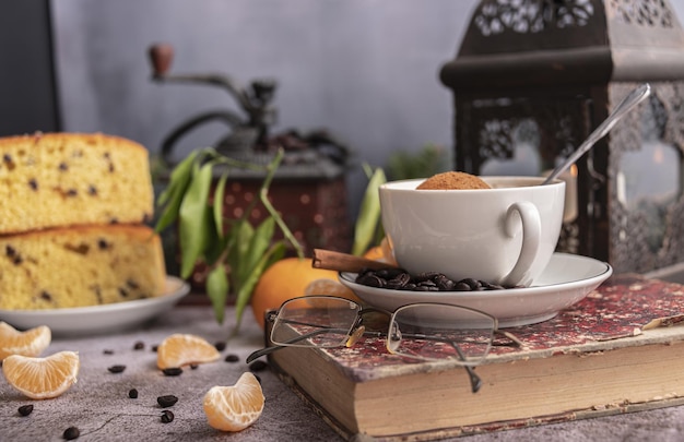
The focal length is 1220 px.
Prompt: How far off is the metal spoon seen at 603,128 from whoever took this picture (cm)? Round it. Return JSON.
Response: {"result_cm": 70}

Prompt: between the white plate seen at 506,301 and the antique coffee grinder seen at 256,144 which is further from camera
Return JSON.
Response: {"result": "antique coffee grinder"}

Prompt: Which is the longer object end to end, the white plate seen at 506,301 or the antique coffee grinder seen at 256,144? Return JSON.
Response: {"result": "antique coffee grinder"}

Prompt: In the real world, how long is the eyeglasses seen at 398,331 (cm)? Round it. Return JSON.
Response: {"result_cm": 13}

